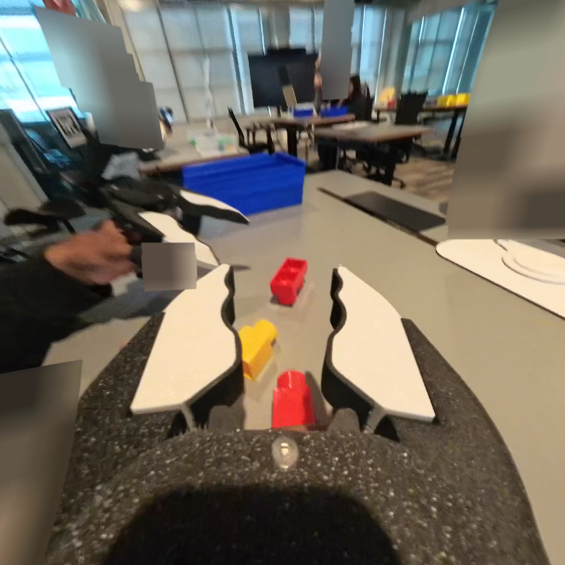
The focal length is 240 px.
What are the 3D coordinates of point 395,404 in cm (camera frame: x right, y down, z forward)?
(2.8, 3.1, 6.1)

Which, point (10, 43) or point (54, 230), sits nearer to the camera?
point (54, 230)

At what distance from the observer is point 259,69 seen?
4.88 m

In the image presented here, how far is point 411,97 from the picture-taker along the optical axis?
2.52 metres

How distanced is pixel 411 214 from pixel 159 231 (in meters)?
0.51

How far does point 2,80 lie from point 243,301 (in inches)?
254.26

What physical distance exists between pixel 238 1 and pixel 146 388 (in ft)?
24.06

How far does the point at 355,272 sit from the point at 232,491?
35.9 centimetres

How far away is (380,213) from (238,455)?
0.58 meters

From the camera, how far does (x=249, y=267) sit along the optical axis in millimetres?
413

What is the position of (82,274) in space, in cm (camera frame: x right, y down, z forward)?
(-22.5, -1.0, 27.0)

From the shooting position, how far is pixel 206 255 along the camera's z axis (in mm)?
236

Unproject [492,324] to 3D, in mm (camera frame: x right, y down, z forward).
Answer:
(239, 47, 275)

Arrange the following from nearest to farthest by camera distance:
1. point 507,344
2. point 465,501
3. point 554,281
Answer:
point 465,501, point 507,344, point 554,281

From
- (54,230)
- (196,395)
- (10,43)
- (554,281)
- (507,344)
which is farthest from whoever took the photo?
(10,43)

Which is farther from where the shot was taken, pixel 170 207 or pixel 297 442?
pixel 170 207

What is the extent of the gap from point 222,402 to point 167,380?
0.02m

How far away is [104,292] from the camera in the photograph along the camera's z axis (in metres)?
0.31

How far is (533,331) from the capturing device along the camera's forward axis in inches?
10.39

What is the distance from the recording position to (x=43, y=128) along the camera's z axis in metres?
3.35

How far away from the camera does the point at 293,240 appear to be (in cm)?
47.7

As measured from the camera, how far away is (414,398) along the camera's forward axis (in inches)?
2.46

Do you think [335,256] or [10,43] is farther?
[10,43]
